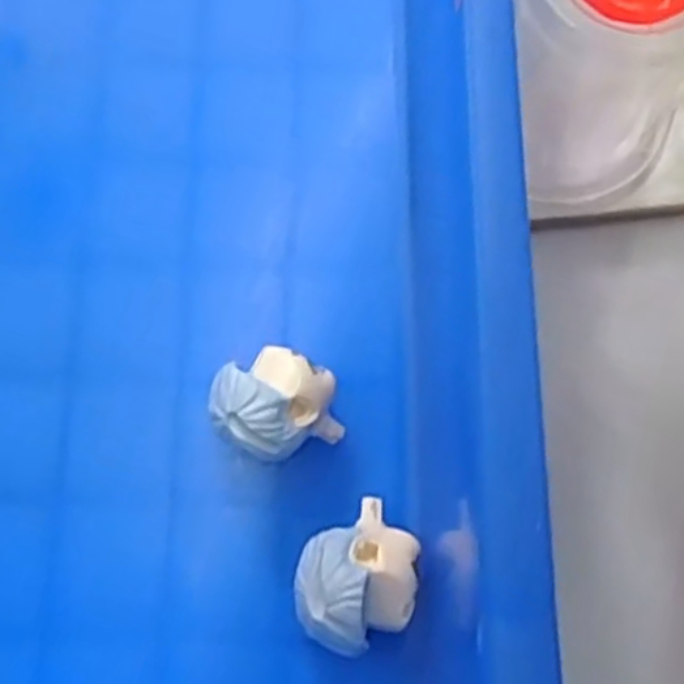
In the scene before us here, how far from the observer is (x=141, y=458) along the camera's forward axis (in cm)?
20.2

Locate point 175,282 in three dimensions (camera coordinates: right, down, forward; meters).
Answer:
(-0.042, -0.015, 0.209)

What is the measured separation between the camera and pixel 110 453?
0.664ft

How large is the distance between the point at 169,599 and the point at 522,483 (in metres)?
0.090

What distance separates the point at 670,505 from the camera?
0.208 m

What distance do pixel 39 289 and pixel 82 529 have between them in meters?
0.058

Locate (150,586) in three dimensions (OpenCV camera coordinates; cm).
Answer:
(-4.3, 5.3, 19.8)

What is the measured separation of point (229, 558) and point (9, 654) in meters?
0.052

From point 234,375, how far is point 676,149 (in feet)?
0.408

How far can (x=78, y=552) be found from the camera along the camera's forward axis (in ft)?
0.653

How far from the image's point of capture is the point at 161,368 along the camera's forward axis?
0.673ft

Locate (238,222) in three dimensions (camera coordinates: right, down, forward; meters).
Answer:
(-0.027, -0.031, 0.212)

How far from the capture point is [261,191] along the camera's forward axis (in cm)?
21.4

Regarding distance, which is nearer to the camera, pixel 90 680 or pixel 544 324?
pixel 90 680

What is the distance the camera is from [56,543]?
200 millimetres

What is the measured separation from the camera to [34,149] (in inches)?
8.20

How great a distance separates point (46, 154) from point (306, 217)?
0.070 metres

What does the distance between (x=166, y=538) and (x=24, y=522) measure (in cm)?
3.4

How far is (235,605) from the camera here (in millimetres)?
196
